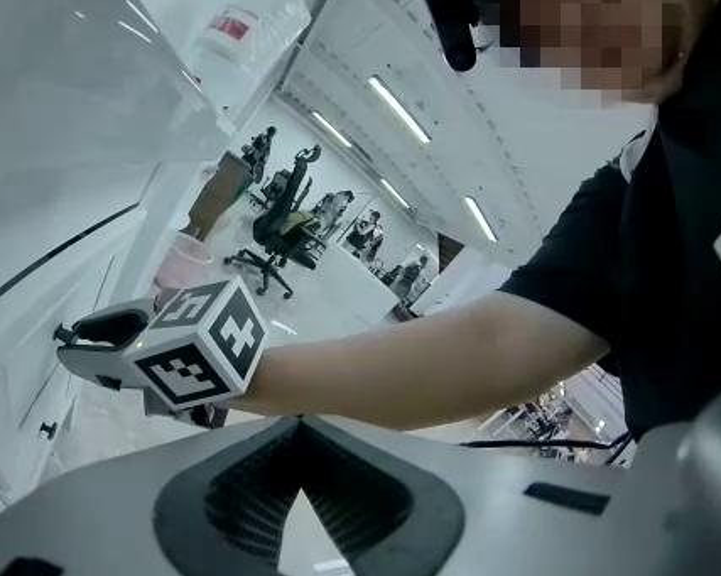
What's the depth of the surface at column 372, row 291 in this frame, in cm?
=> 392.6cm
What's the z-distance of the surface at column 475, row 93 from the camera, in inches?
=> 96.9in
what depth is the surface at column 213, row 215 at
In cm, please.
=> 155.9cm
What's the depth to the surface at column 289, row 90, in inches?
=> 181.4in
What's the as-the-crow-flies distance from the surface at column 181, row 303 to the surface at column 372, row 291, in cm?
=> 377.8cm
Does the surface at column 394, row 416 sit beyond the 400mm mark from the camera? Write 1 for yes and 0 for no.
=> 0
